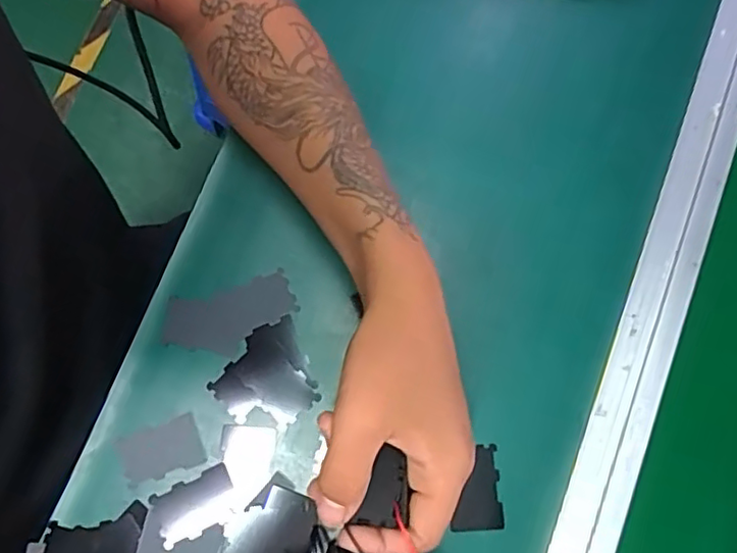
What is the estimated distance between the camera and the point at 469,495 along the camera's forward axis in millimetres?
395

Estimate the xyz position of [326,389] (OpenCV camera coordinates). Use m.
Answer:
(-0.028, 0.074, 0.401)

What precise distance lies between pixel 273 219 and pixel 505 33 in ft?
0.744

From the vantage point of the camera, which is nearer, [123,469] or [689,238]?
[123,469]

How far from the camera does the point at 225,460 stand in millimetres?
394

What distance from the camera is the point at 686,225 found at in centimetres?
43.2

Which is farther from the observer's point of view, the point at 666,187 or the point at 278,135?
the point at 666,187

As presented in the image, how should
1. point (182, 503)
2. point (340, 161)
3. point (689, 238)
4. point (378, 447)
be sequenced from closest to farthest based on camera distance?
point (378, 447)
point (340, 161)
point (182, 503)
point (689, 238)

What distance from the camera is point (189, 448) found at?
1.299 ft

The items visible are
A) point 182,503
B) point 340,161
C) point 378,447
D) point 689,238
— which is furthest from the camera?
point 689,238

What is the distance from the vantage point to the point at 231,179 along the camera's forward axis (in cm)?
41.2

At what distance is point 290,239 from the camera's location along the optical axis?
41.5 cm

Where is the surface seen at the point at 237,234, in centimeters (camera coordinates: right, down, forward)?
(-9.0, -2.9, 41.6)

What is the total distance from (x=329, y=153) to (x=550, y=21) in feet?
0.798

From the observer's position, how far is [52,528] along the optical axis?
0.383m

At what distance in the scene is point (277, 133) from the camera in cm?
36.1

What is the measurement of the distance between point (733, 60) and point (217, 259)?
15.86 inches

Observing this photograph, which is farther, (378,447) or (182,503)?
(182,503)

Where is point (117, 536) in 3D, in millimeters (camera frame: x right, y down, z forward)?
(-159, 164, 384)

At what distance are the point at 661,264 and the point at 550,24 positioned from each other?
0.659ft

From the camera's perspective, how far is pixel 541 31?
1.554 feet

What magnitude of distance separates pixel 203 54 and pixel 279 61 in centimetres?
5.9

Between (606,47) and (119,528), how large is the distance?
1.620ft
